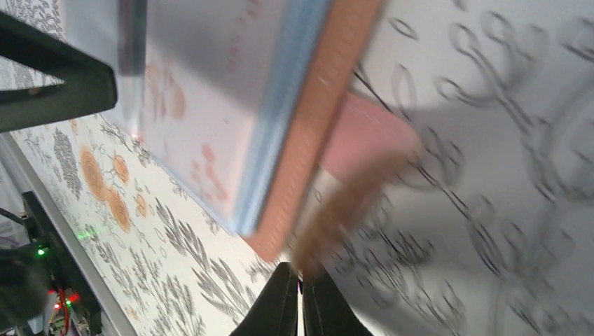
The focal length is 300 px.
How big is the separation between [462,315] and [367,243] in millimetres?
27

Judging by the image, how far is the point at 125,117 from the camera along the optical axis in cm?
12.7

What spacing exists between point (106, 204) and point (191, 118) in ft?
0.53

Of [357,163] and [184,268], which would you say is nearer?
[357,163]

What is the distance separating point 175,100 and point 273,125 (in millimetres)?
42

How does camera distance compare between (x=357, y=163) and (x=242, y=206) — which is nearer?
(x=357, y=163)

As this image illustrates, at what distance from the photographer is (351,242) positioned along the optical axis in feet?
0.28

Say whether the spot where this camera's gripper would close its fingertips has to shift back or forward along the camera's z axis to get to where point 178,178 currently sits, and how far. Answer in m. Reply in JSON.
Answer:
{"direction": "forward", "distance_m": 0.019}

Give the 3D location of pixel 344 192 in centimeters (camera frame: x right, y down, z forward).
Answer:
(1.3, 0.6, 8.1)

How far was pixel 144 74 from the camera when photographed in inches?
4.29

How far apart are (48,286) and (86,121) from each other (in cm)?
24.5

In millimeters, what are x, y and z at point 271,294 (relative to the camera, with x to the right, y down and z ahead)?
(-6, 29, 70)

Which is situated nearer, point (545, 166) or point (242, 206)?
point (545, 166)

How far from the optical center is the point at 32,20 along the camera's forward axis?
212 millimetres

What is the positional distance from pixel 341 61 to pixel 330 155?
0.078ft

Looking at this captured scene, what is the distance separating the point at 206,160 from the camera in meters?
0.10

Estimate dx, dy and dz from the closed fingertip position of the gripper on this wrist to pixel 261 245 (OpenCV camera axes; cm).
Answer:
(-1.4, -0.9, 0.7)

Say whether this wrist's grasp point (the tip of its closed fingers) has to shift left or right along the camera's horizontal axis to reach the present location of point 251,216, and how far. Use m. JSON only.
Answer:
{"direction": "left", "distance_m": 0.017}

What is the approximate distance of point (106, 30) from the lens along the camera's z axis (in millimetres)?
118

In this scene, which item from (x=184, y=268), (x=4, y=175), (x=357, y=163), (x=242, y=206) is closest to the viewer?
(x=357, y=163)

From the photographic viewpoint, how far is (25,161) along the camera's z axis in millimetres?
382

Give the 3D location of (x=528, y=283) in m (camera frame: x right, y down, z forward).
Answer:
(0.047, 0.023, 0.060)

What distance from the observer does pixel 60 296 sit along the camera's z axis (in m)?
0.33

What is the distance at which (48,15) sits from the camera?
7.45 inches

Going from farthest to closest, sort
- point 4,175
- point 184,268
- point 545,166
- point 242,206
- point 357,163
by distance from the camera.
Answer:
1. point 4,175
2. point 184,268
3. point 242,206
4. point 357,163
5. point 545,166

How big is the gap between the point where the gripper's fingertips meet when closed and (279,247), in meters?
0.01

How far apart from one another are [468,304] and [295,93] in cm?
6.5
